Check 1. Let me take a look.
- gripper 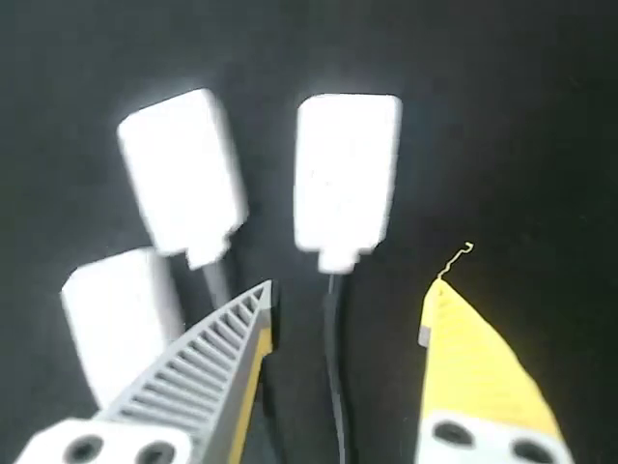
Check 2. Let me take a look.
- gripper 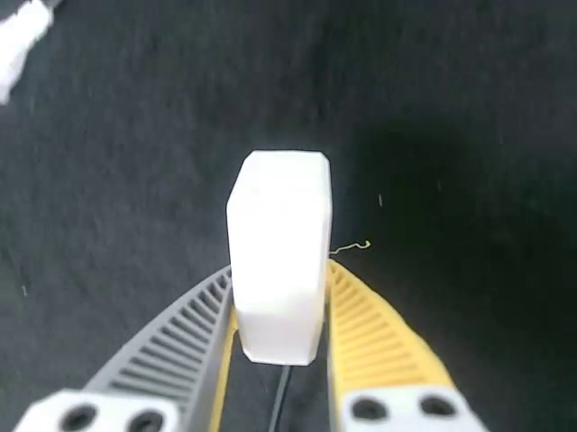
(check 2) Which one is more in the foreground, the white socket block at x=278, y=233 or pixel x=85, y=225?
It looks like the white socket block at x=278, y=233 is nearer.
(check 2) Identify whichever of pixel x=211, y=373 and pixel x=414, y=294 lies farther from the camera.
I'd go with pixel x=414, y=294.
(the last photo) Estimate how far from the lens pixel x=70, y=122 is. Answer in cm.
Its depth is about 17.3 centimetres.
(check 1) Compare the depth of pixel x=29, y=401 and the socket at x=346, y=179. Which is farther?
Probably pixel x=29, y=401.
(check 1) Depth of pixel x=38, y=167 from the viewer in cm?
I'd estimate 17.9 centimetres.
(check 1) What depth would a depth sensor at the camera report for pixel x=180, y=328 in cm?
Estimated at 16.4 centimetres.
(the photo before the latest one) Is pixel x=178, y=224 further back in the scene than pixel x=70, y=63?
No.
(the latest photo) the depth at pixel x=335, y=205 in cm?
Looks like 14.6 centimetres.
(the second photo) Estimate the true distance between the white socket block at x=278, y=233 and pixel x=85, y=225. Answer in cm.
I get 11.0 centimetres.
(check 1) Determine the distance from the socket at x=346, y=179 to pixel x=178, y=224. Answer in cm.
They're about 6.1 centimetres apart.
